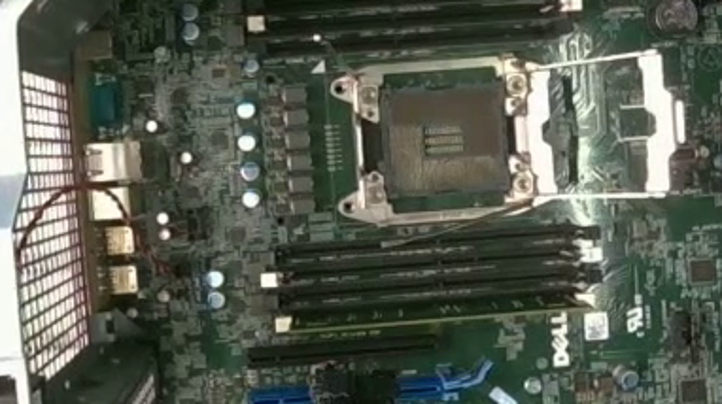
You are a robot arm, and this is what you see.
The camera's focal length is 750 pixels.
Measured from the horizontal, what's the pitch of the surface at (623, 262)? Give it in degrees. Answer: 2 deg.
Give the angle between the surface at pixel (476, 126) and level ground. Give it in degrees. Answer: 1 deg.
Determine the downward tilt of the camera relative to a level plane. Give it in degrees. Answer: 85 deg.
